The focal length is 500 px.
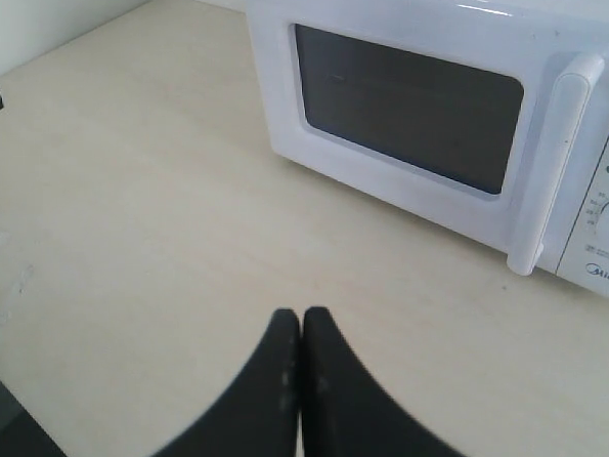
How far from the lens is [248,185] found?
2.097 feet

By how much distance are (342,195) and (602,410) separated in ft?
1.087

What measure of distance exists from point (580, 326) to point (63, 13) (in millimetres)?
1017

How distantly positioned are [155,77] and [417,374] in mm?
677

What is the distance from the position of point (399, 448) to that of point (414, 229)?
503mm

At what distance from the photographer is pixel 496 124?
415 mm

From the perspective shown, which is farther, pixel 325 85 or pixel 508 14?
pixel 325 85

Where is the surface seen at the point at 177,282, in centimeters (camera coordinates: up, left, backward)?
(-5.7, 13.6, -54.2)

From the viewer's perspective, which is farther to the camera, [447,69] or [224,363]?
[224,363]

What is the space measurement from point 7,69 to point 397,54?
824 mm

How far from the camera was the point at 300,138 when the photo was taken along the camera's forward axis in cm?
59.6

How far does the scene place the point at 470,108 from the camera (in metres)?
0.422

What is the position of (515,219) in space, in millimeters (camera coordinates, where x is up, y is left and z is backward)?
(8, -189, -454)

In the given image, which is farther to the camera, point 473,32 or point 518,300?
point 518,300

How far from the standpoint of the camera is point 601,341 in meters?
0.443

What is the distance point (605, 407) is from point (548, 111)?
9.45 inches

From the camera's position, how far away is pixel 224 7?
1.041 meters

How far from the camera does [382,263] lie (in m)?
0.529

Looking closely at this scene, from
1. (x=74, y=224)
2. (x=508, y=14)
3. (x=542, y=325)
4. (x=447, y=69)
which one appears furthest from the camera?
(x=74, y=224)

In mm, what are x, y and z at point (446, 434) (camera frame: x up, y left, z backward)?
(-161, -111, -404)

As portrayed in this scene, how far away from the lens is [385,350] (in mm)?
459

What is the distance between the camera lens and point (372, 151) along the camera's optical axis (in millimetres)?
543

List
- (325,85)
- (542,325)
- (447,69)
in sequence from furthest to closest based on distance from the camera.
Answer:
(325,85), (542,325), (447,69)
